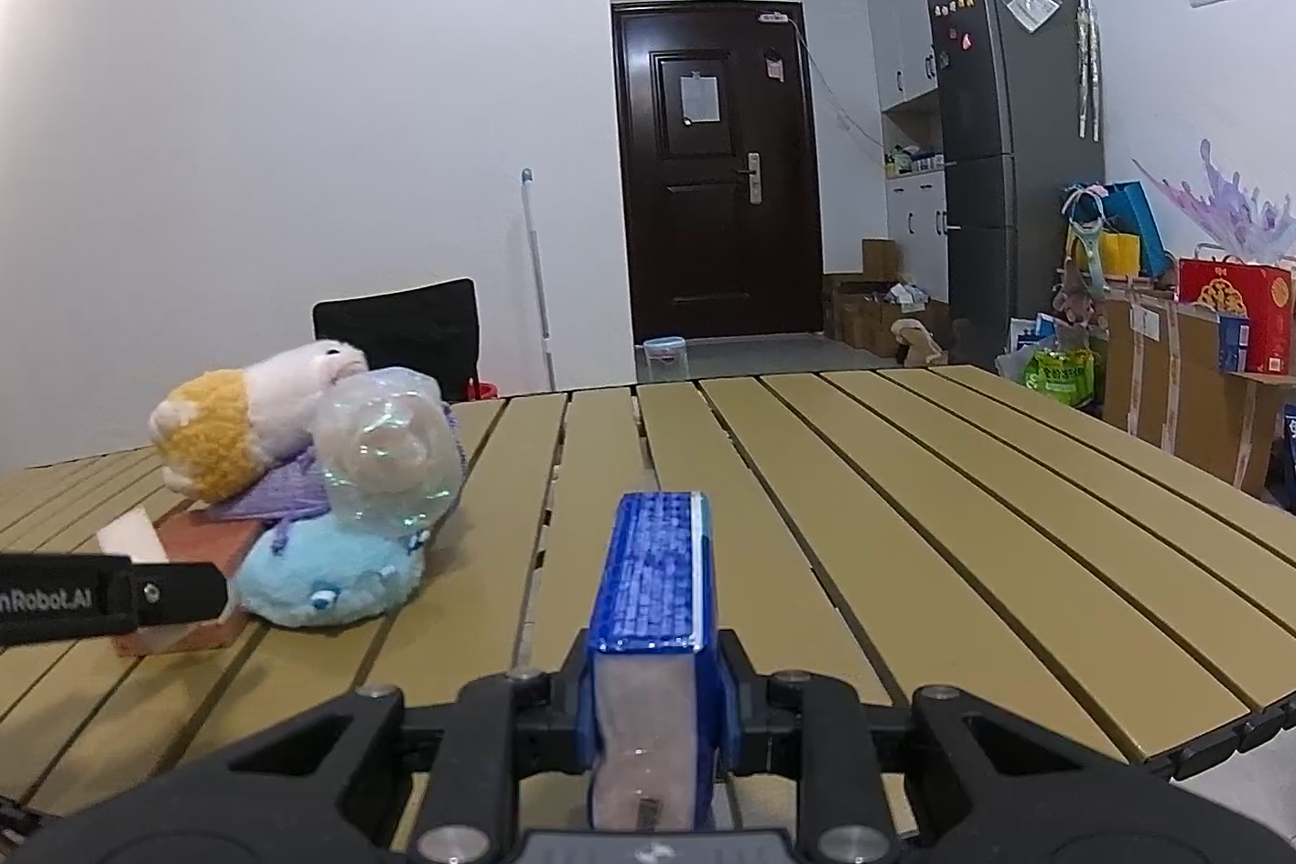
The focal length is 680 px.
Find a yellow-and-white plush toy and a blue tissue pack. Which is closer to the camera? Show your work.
Yellow-and-white plush toy: pixel (225, 425), depth ≈ 26.6 cm
Blue tissue pack: pixel (653, 623), depth ≈ 11.4 cm
Compare the depths: 11.4 < 26.6
Answer: blue tissue pack
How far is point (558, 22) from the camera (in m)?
1.49
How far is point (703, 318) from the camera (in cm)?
399.3
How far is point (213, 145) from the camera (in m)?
1.49
